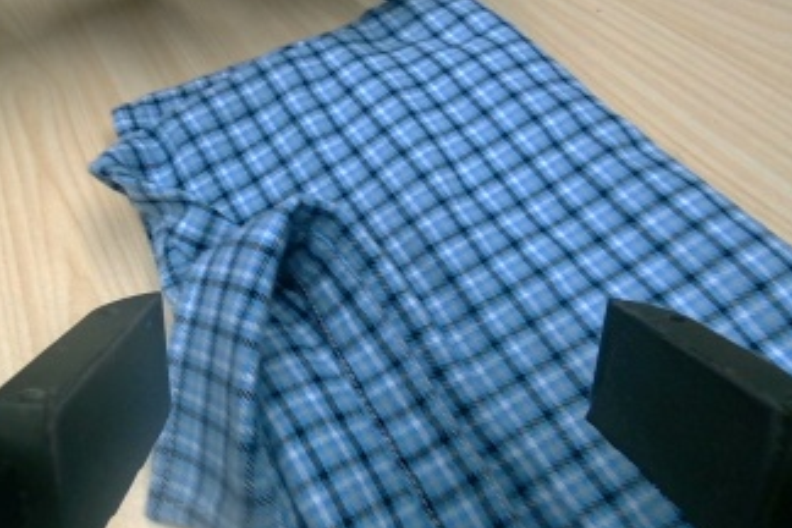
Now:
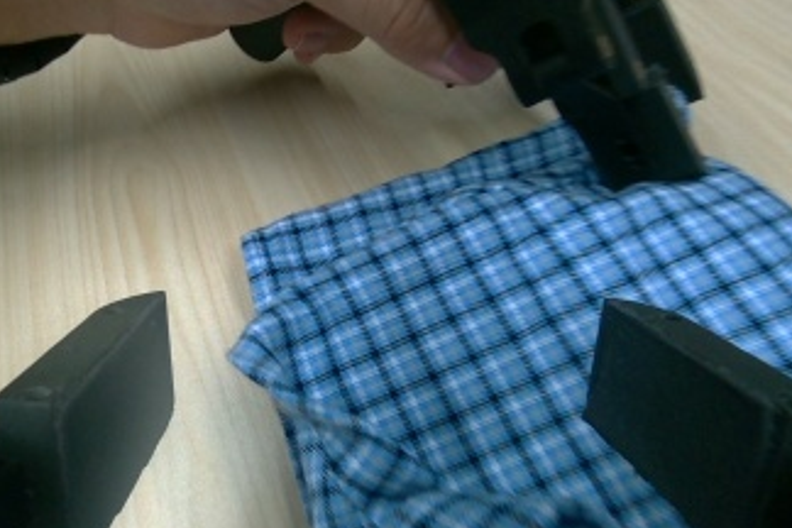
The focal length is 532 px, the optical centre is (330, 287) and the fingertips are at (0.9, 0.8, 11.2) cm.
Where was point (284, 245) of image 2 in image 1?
[146, 111]
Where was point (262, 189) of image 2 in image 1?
[128, 87]
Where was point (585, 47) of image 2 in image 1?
out of view
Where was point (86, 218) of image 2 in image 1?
out of view
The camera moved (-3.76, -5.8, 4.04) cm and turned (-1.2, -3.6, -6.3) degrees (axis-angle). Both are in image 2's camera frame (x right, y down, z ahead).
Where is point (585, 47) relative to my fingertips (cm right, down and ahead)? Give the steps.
Match in image 1: out of view, so can't triangulate
Depth by eye: about 11.7 cm
Right of the camera = (x - centre x) * depth / focal length = (585 - 330) * 11.7 / 532 = 5.6 cm
Down from the camera = (y - centre y) * depth / focal length = (47 - 287) * 11.7 / 532 = -5.3 cm
From the fingertips = (right, down, depth) - fingertips = (5.6, -5.3, 11.7) - (0.9, 0.8, 11.2) = (4.7, -6.1, 0.5) cm
Between the fingers? no
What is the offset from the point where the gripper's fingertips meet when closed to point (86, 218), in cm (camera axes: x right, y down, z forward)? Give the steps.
Match in image 1: out of view, so can't triangulate
Depth by eye: about 18.0 cm
Right of the camera = (x - centre x) * depth / focal length = (86 - 330) * 18.0 / 532 = -8.3 cm
Down from the camera = (y - centre y) * depth / focal length = (218 - 287) * 18.0 / 532 = -2.3 cm
From the fingertips = (right, down, depth) - fingertips = (-8.3, -2.3, 18.0) - (0.9, 0.8, 11.2) = (-9.2, -3.1, 6.8) cm
Between the fingers? no
